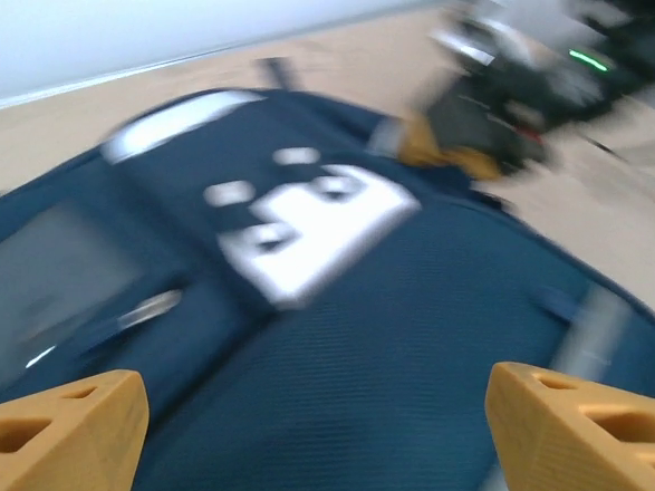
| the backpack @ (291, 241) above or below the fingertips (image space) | above |
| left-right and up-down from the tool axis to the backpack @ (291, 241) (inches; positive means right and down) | (-0.6, 1.6) |
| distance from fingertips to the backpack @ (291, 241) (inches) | 6.0 |
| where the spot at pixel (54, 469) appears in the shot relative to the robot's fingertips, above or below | below |
